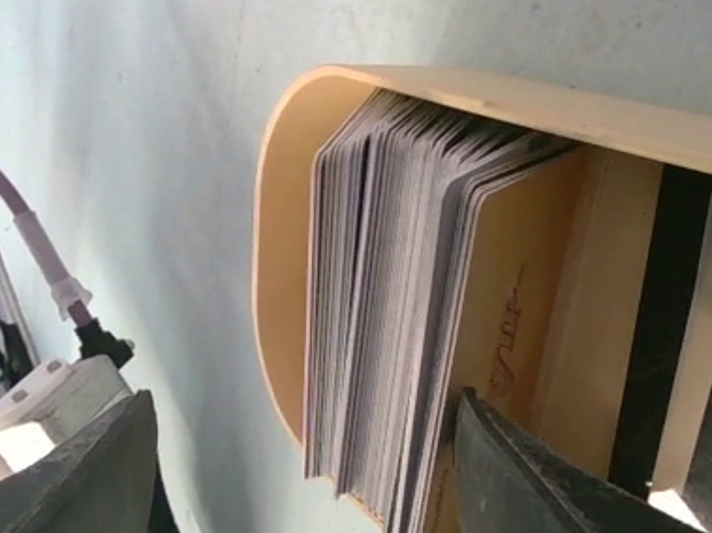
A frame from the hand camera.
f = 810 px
the credit cards at (391,299) camera distance - 15.1 cm
shallower of the yellow oval tray at (673,149) and the spot at pixel (200,306) - the yellow oval tray at (673,149)
the spot at pixel (406,494) camera depth - 15.7 cm
the spot at pixel (79,66) observed depth - 47.0 cm
range to the spot at pixel (275,70) - 28.7 cm
3D dist the yellow oval tray at (673,149) to the credit cards at (391,299) - 5.4 cm
3D dist the spot at pixel (275,70) to the spot at pixel (113,201) - 20.1 cm
